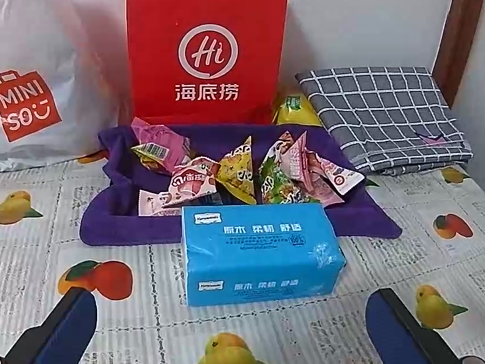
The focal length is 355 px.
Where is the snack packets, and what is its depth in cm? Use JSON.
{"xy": [238, 174], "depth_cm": 44.1}
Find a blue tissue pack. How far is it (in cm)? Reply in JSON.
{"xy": [261, 255], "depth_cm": 32.2}
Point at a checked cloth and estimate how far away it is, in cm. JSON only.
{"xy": [381, 117], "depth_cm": 60.8}
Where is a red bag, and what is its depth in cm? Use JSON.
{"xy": [206, 47], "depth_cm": 47.0}
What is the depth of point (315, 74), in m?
0.61
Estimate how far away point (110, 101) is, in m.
0.50
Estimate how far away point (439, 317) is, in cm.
33.7
